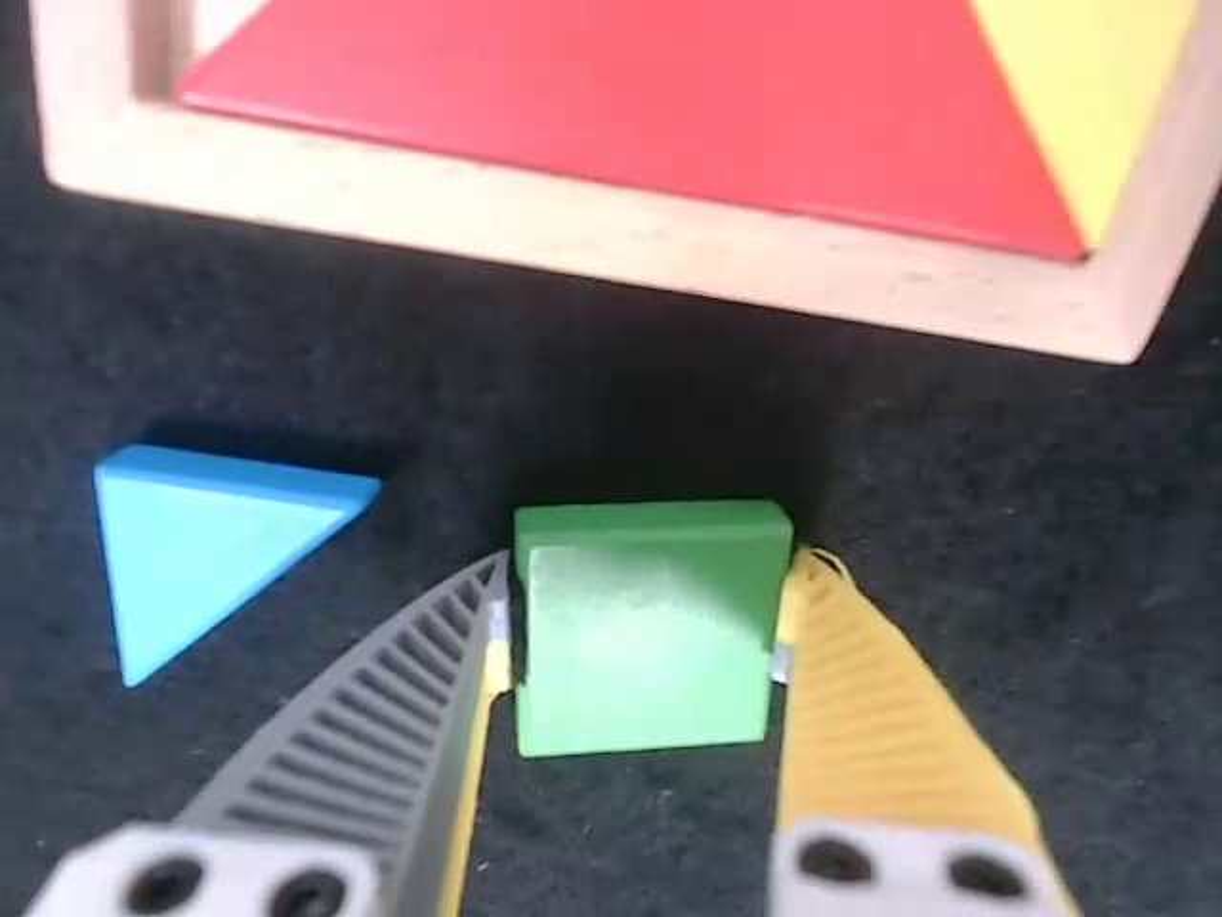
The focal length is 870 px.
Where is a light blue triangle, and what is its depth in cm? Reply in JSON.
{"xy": [201, 543], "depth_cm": 10.9}
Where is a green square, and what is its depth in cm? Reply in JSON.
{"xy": [650, 629], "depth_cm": 11.5}
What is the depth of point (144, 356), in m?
0.106
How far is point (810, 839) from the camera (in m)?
0.075
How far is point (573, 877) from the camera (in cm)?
13.9
